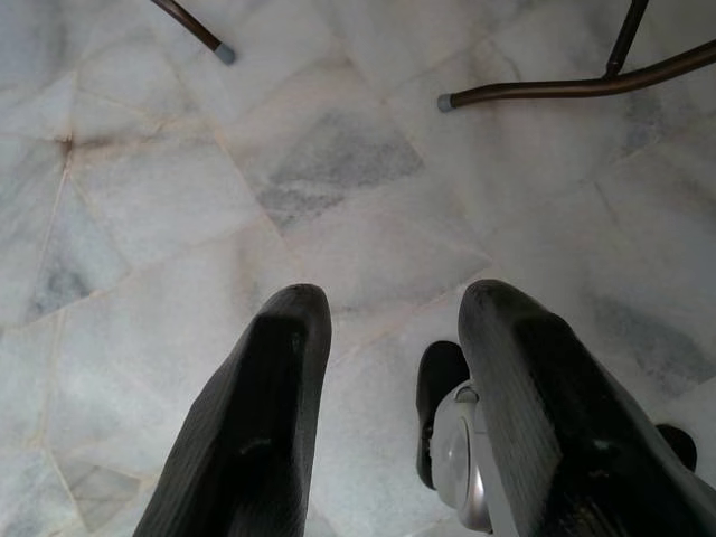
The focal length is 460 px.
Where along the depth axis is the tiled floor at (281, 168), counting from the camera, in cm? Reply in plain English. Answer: Maybe 75.0 cm.
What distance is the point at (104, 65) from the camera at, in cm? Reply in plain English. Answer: It's about 83.4 cm away.
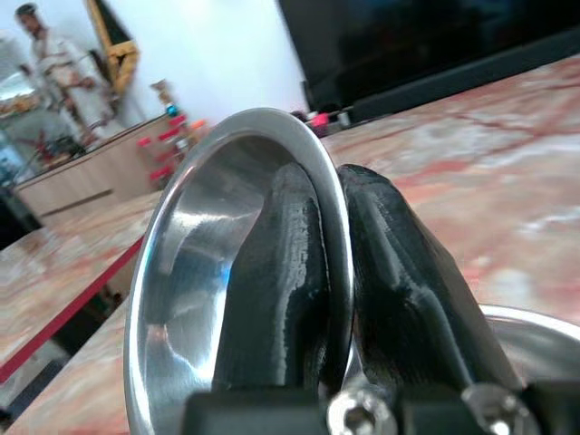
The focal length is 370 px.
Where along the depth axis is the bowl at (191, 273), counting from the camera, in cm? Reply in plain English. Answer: Maybe 16.2 cm.
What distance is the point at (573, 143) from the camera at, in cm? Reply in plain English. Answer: It's about 40.5 cm away.
